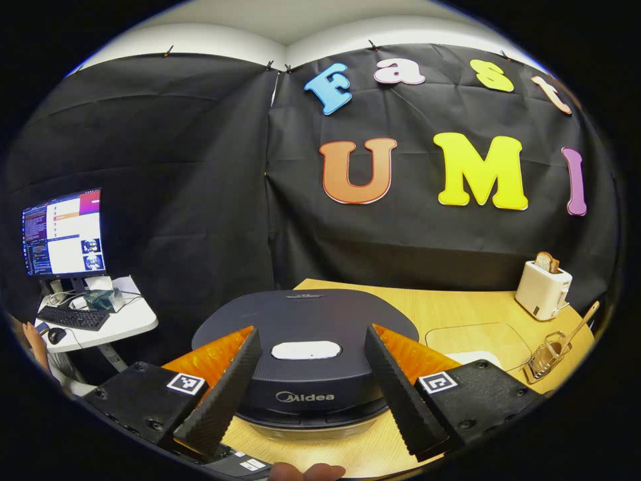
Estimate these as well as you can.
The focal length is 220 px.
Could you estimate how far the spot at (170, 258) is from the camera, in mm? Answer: 721 mm
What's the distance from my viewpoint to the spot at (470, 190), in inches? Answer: 21.5 in
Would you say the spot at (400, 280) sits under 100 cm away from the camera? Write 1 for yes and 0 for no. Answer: 1
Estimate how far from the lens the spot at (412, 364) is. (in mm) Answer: 87 mm
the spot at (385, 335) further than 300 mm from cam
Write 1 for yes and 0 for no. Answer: 0
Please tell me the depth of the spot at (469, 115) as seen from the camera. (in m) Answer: 0.475 m
